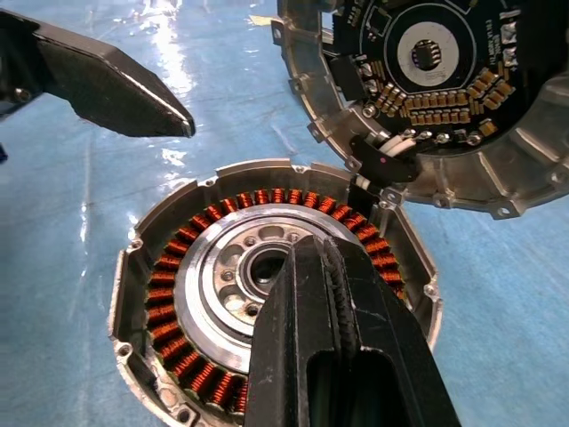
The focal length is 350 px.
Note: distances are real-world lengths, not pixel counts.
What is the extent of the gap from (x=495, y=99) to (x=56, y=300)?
161 mm

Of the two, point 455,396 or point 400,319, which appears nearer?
point 400,319

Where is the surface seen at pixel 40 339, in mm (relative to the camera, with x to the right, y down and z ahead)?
(-88, 45, 127)

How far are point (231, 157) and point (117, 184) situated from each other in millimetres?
60

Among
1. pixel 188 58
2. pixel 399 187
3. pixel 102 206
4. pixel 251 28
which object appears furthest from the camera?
pixel 251 28

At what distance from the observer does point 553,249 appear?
14.3cm

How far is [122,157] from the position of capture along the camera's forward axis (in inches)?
7.67

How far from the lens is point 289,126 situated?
205 mm

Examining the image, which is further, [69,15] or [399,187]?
[69,15]

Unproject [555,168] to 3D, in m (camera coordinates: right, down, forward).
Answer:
(0.061, -0.011, 0.077)

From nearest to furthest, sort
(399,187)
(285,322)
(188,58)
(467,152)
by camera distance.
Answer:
(285,322)
(467,152)
(399,187)
(188,58)

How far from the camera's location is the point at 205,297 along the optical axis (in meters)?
0.101

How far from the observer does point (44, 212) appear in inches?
6.72

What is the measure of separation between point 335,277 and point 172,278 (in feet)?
0.178

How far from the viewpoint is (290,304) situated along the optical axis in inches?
2.66

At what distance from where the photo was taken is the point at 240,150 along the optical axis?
0.194m

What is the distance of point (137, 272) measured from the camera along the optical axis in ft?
0.356

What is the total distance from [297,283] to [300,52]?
72 mm

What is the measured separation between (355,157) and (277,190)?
0.102ft

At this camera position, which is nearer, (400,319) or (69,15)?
(400,319)

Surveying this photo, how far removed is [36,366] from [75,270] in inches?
1.52

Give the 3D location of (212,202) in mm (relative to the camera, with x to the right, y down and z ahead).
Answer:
(-25, -5, 130)

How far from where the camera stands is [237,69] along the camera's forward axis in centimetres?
25.8
